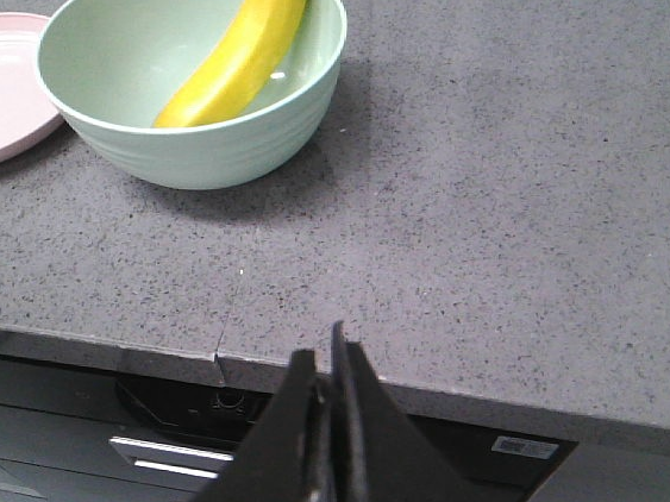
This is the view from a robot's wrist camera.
- farther one between the deep ridged mint-green bowl near x=243, y=138 and the speckled grey stone table near x=512, y=211: the speckled grey stone table
- depth margin the plump bright-yellow banana near x=231, y=51 over the point at x=292, y=406: 309 mm
- est. distance the deep ridged mint-green bowl near x=243, y=138 to the plump bright-yellow banana near x=231, y=51: 106 mm
- shallower of the point at x=260, y=100 and the point at x=180, y=327: the point at x=180, y=327
- the point at x=162, y=181 distance from the speckled grey stone table near x=512, y=211: 230 mm
- depth of the point at x=612, y=419: 312 mm
